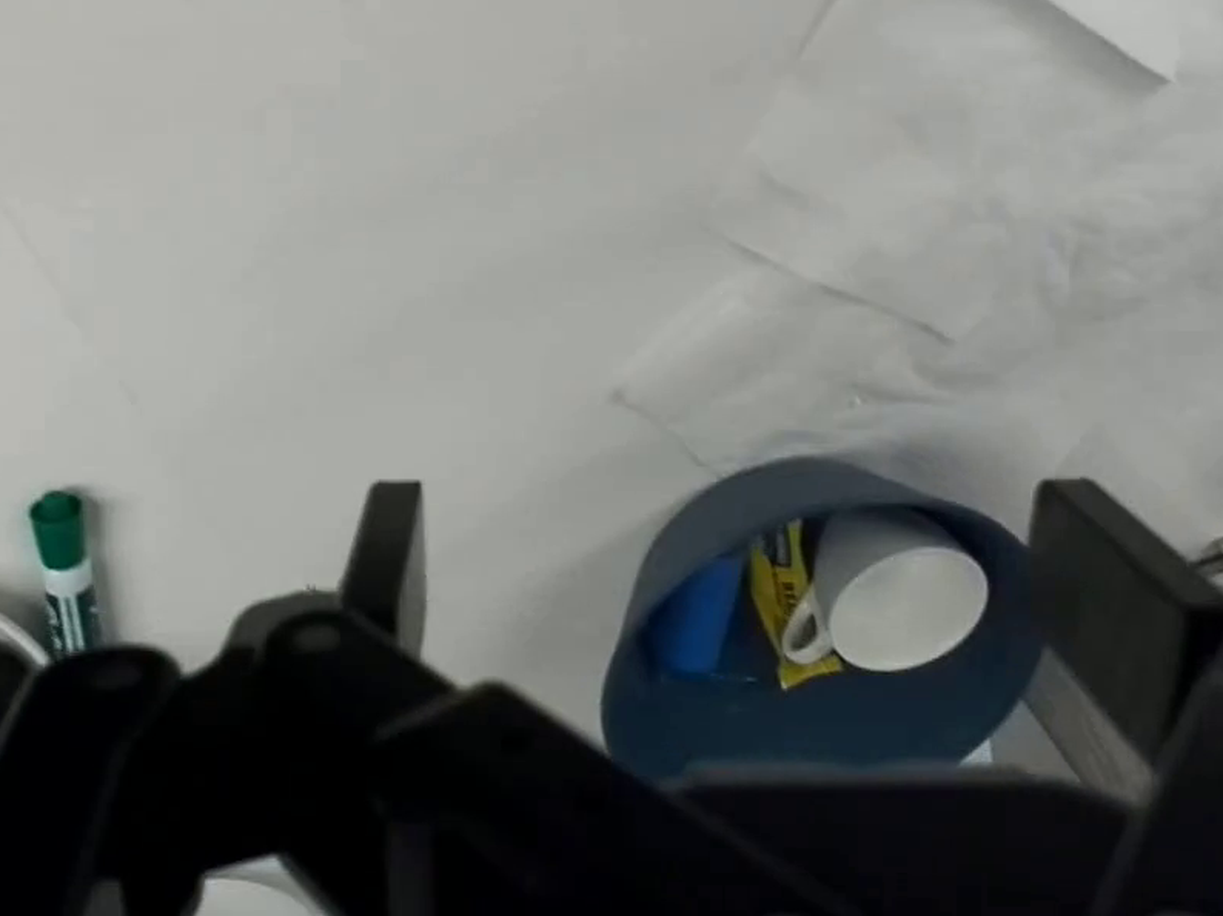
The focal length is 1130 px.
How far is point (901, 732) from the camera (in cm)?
49.0
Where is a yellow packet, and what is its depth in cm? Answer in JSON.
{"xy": [777, 573], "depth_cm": 46.7}
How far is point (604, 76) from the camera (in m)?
0.357
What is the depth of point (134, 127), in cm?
34.3
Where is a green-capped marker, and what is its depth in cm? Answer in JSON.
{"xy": [57, 508], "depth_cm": 39.8}
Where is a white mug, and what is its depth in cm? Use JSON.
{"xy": [892, 604], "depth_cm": 43.6}
